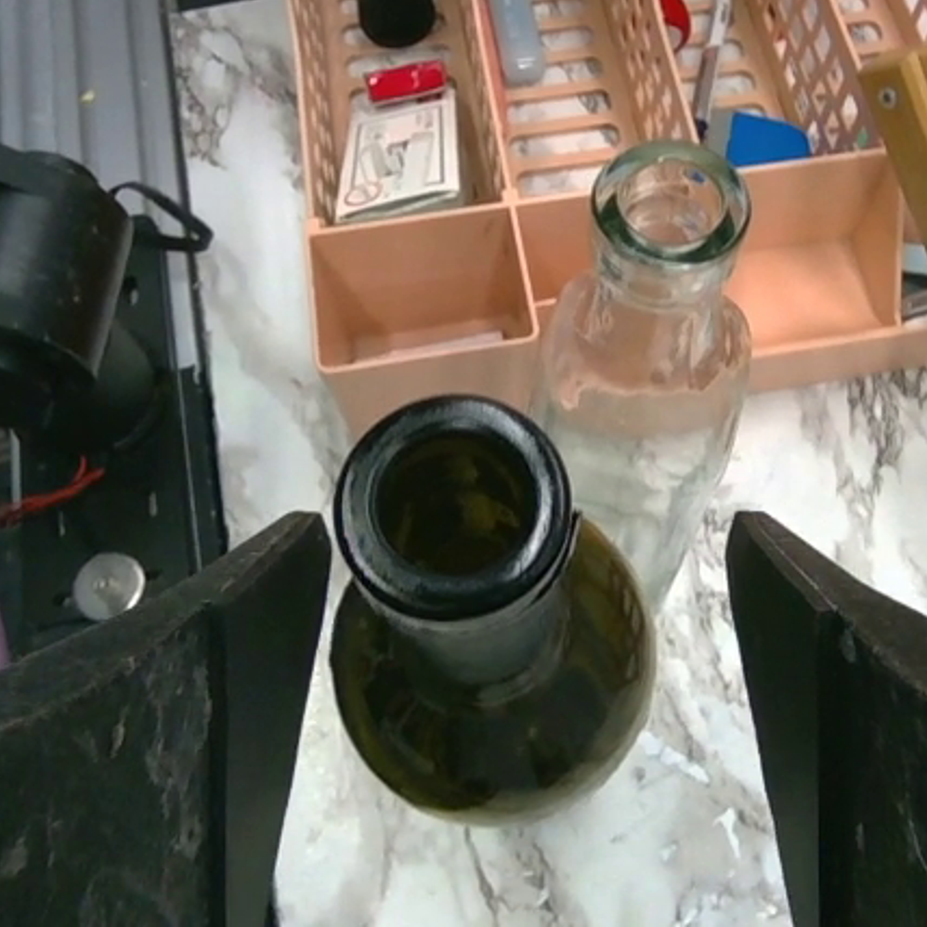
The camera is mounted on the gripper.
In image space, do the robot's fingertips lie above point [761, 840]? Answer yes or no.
Yes.
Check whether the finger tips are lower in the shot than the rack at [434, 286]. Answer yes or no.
Yes.
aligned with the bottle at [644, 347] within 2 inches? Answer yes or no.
Yes.
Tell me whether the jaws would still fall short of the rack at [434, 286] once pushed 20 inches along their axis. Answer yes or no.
No.
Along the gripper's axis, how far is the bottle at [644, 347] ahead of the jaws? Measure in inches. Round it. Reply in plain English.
2 inches or so.
